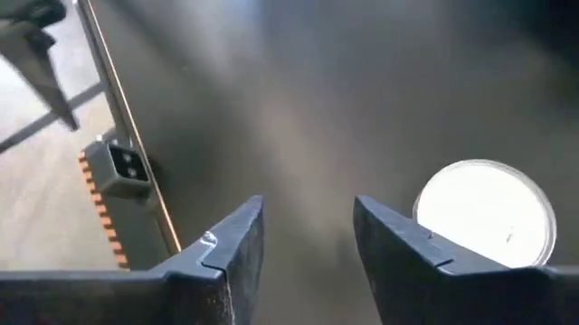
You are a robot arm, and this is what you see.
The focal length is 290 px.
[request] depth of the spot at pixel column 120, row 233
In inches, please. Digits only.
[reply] 12.4
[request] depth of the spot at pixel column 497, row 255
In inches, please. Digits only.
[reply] 8.9
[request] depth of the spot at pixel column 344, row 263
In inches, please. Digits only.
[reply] 10.0
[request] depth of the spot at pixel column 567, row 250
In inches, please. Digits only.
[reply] 8.5
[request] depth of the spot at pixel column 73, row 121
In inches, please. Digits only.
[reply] 9.3
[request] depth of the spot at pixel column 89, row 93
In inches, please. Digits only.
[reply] 60.4
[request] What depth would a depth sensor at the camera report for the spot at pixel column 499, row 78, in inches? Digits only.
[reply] 10.3
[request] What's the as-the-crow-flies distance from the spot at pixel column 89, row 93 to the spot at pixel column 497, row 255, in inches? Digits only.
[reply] 72.2
